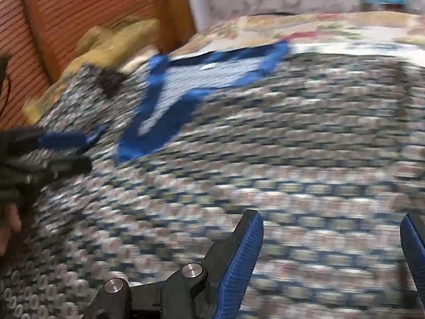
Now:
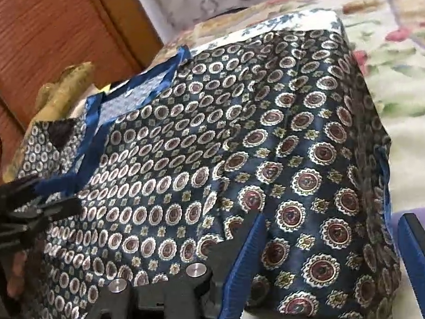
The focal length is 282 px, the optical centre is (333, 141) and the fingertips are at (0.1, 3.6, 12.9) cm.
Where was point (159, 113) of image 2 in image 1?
[268, 99]
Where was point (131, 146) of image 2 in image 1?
[230, 123]
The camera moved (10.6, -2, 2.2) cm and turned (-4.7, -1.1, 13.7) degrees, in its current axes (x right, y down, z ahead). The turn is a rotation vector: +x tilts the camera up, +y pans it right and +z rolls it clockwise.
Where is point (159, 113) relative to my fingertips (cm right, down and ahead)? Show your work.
In image 1: (268, 99)
Lens distortion: too large to triangulate
Depth ≈ 23.5 cm
Right of the camera ≈ -16.9 cm
Down from the camera ≈ -2.7 cm
Offset = (right, down, depth) - fingertips = (-16.9, -2.7, 23.5) - (0.1, 3.6, 12.9) = (-17.0, -6.3, 10.6) cm
Would the fingertips close on that exact spot? no
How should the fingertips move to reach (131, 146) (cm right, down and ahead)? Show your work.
In image 1: (230, 123)
Lens distortion: too large to triangulate
Depth ≈ 21.6 cm
Right of the camera ≈ -19.0 cm
Down from the camera ≈ 0.5 cm
Offset = (right, down, depth) - fingertips = (-19.0, 0.5, 21.6) - (0.1, 3.6, 12.9) = (-19.1, -3.1, 8.7) cm
Would the fingertips close on that exact spot? no
